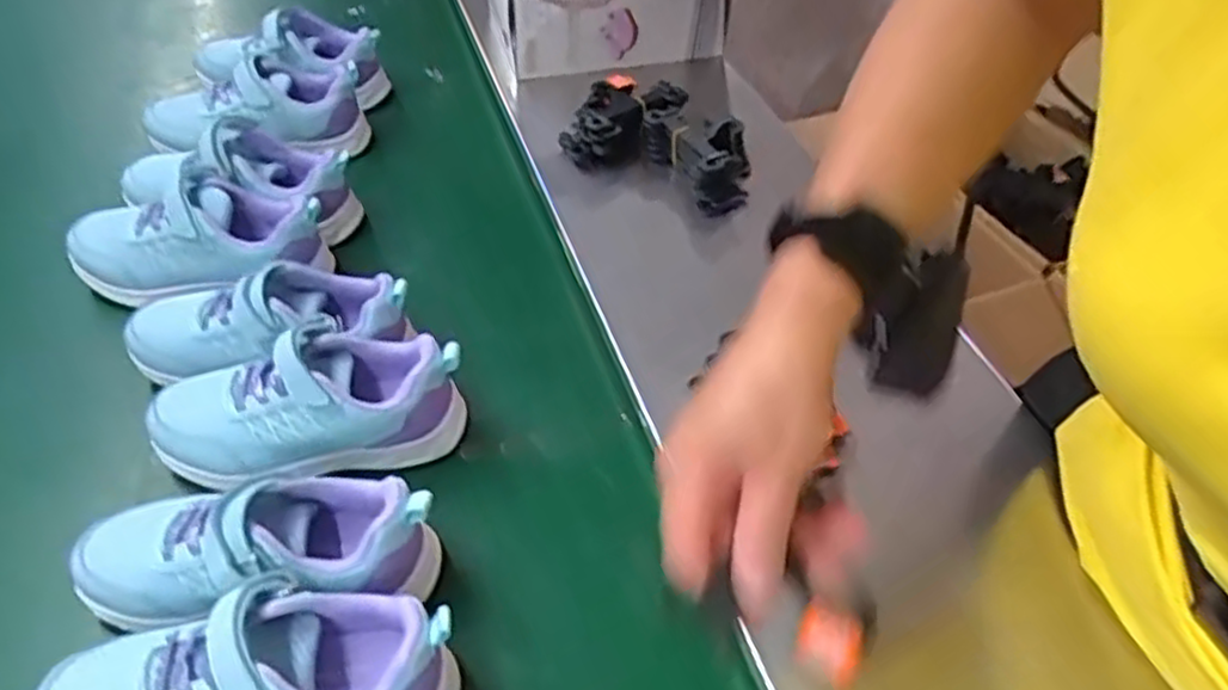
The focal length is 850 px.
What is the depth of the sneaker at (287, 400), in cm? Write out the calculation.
Opposite edges: (145, 422), (456, 386)
Actual size parallel to the image plane ≈ 19.6 cm
Apparent size = √((456 − 145)² + (422 − 386)²) = 313 px
Distance from the camera = focal length × actual size / apparent size = 850 × 19.6 / 313 = 53.2 cm
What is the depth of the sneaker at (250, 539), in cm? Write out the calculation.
Opposite edges: (71, 573), (435, 532)
Actual size parallel to the image plane ≈ 19.7 cm
Apparent size = √((435 − 71)² + (573 − 532)²) = 366 px
Distance from the camera = focal length × actual size / apparent size = 850 × 19.7 / 366 = 45.8 cm
